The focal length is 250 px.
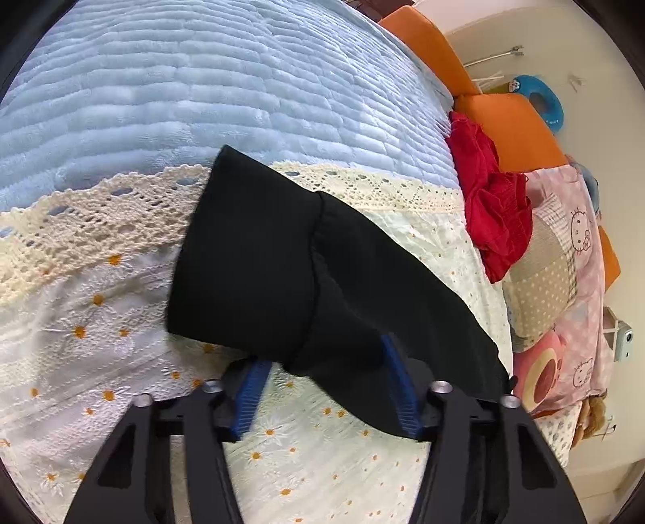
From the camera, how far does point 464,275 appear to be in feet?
1.02

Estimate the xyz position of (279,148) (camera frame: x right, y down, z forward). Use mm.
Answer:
(-29, -81, 139)

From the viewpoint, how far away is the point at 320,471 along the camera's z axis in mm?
119

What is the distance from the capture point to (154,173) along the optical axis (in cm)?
8.7

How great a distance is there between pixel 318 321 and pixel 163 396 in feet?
0.25

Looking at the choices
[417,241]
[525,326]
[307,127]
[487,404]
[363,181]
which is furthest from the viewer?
[525,326]

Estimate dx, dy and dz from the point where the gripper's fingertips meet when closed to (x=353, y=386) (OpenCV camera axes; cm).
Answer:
(1.6, 2.7, 0.2)

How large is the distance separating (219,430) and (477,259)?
0.42 metres

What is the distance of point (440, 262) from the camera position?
26.0 cm

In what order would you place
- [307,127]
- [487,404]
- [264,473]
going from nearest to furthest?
[487,404] → [264,473] → [307,127]

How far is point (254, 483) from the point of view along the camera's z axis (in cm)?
9.1

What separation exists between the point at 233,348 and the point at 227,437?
4.0 centimetres

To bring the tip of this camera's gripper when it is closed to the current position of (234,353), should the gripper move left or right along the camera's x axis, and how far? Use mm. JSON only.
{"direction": "left", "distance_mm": 41}

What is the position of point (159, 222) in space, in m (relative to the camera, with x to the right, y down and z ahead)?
(-0.071, -0.024, 0.088)

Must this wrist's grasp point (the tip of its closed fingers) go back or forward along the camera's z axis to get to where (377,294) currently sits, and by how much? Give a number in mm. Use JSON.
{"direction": "forward", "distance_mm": 30}

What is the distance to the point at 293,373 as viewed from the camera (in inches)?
4.39

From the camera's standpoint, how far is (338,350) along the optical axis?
11.5cm

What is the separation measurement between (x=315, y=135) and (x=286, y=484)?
0.23m

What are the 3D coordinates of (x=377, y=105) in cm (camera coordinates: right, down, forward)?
(6.0, -20.2, 23.7)

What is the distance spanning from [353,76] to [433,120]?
0.26 metres

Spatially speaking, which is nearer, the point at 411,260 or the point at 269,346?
the point at 269,346

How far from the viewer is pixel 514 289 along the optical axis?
20.70 inches

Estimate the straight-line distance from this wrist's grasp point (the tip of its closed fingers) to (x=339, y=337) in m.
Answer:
0.02

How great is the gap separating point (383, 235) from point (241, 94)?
13.9 centimetres

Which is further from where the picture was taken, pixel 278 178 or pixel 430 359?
pixel 430 359

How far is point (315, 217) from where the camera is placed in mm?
133
